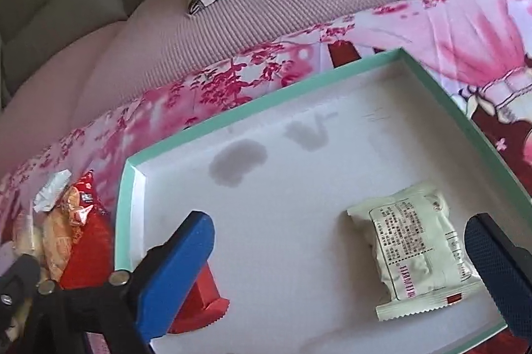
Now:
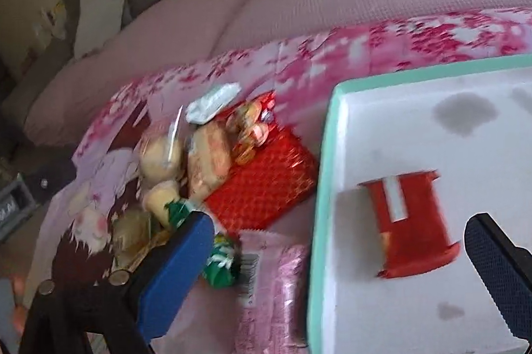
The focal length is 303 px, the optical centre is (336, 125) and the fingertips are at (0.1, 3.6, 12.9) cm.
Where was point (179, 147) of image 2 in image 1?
[38, 235]
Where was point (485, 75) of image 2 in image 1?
[259, 116]
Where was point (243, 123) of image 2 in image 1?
[69, 207]
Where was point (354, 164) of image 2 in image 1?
[149, 230]
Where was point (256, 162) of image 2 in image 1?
[82, 241]
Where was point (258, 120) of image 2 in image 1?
[82, 202]
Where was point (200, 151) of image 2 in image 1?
[48, 238]
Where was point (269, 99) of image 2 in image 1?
[87, 181]
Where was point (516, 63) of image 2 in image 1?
[293, 92]
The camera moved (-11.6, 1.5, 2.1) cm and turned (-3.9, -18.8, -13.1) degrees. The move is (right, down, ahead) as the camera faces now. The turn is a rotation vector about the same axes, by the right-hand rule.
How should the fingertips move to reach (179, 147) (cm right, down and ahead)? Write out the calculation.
Match in image 1: (38, 235)
Lens distortion: too large to triangulate
Depth ≈ 29.4 cm
Right of the camera ≈ -16.9 cm
Down from the camera ≈ 2.4 cm
From the fingertips = (right, down, depth) − fingertips = (-16.9, 2.4, 29.4) − (0.1, 3.6, 12.9) = (-17.0, -1.2, 16.5) cm
Between the fingers? no
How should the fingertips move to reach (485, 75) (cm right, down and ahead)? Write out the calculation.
Match in image 1: (259, 116)
Lens distortion: too large to triangulate
Depth ≈ 25.1 cm
Right of the camera ≈ 13.6 cm
Down from the camera ≈ -4.6 cm
From the fingertips = (right, down, depth) − fingertips = (13.6, -4.6, 25.1) − (0.1, 3.6, 12.9) = (13.5, -8.2, 12.2) cm
Between the fingers? no
